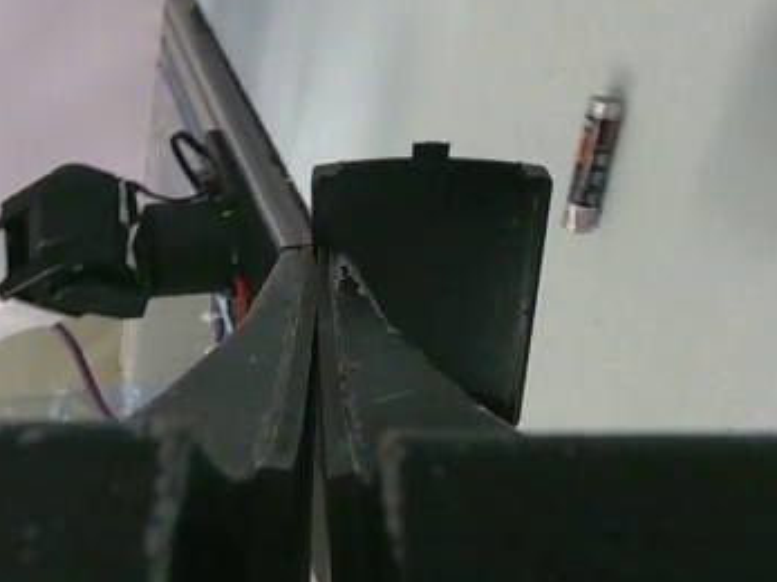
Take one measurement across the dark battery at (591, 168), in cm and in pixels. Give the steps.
Real span ≈ 4.2 cm
Opposite edges: (578, 230), (608, 97)
Apparent span = √((608 − 578)² + (230 − 97)²) = 136 px
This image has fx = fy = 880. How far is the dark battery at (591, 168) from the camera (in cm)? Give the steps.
Distance = focal length × real span / apparent span = 880 × 4.2 / 136 = 27.2 cm
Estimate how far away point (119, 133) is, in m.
0.87
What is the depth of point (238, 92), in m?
0.64
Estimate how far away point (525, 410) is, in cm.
31.2
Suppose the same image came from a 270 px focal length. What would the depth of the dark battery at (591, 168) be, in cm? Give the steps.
Distance = focal length × real span / apparent span = 270 × 4.2 / 136 = 8.3 cm
